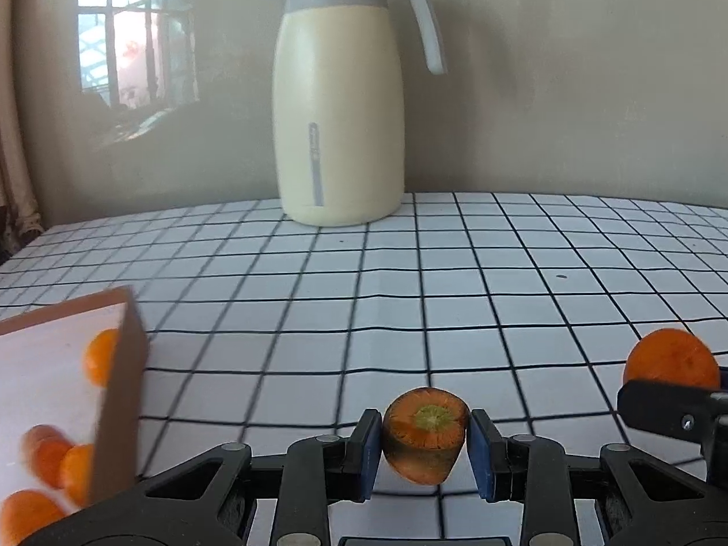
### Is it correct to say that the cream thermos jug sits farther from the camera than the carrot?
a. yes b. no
a.

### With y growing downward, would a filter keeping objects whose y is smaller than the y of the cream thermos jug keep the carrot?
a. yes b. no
b.

